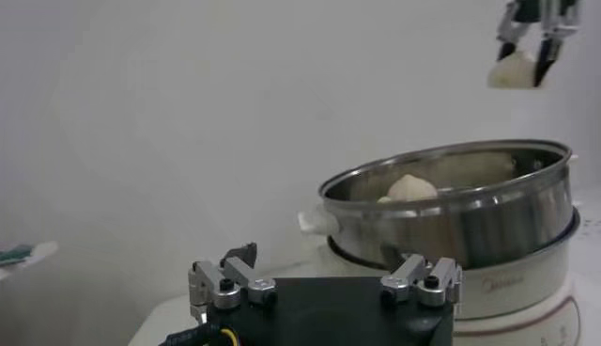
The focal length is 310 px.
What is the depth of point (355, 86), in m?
0.683
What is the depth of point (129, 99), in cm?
64.9
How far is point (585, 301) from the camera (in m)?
0.413
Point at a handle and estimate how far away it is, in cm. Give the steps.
Location: (317, 223)
Opposite edges: (300, 229), (334, 216)
Span in pixels = sqrt((334 - 300)^2 + (229 - 216)^2) = 36 px
Physical span ≈ 4.4 cm
Distance from the camera = focal length * physical span / span in pixels = 310 * 4.4 / 36 = 37.9 cm
